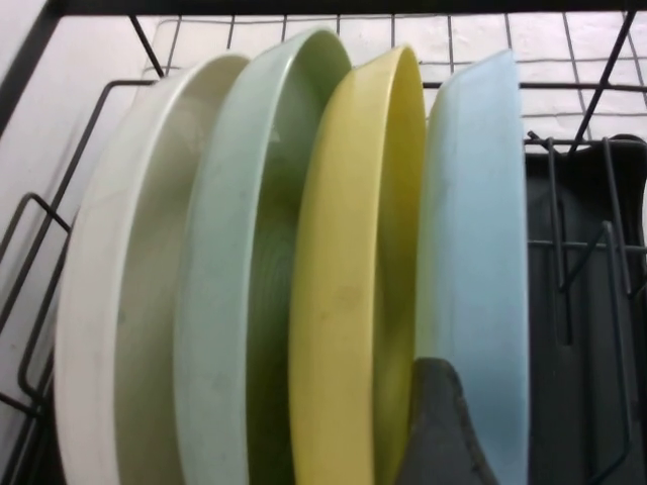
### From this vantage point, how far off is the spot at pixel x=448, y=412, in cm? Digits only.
9.0

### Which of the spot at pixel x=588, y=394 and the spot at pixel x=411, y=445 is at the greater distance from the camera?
spot at pixel x=588, y=394

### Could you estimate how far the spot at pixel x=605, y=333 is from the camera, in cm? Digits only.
30.9

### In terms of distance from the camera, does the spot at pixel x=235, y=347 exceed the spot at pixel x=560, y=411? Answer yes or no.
No

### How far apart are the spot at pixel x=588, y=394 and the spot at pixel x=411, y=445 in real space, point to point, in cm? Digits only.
24.4

